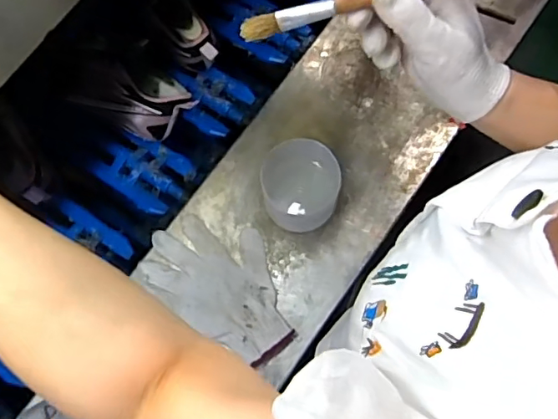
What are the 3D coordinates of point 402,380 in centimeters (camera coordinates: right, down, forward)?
(6.2, 8.6, 25.3)

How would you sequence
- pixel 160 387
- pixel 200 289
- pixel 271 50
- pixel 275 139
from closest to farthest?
pixel 160 387, pixel 200 289, pixel 275 139, pixel 271 50

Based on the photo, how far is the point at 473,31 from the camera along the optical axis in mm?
341

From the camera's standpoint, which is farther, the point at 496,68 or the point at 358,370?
the point at 496,68

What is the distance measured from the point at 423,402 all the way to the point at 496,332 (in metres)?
0.045

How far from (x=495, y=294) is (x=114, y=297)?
0.653 ft

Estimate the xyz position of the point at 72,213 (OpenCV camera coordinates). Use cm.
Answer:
(-28.9, 0.7, 71.4)

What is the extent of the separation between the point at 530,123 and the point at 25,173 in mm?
573

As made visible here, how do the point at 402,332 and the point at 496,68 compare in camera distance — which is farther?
the point at 496,68

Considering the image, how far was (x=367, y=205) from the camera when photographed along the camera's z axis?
66.9cm

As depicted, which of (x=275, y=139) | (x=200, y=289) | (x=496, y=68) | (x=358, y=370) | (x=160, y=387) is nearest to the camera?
(x=358, y=370)

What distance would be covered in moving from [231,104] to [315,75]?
127 mm

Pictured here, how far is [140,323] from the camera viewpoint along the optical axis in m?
0.278

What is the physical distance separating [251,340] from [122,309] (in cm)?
34.2

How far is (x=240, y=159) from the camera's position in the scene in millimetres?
700

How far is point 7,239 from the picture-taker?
10.46 inches

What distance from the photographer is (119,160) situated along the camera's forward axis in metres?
0.736

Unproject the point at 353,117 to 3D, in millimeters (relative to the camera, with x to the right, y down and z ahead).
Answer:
(102, -125, 714)

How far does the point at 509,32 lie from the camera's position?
748mm

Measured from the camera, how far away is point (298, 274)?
64.4 centimetres

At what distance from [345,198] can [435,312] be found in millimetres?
419

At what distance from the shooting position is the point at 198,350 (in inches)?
11.62

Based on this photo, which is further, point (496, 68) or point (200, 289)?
point (200, 289)
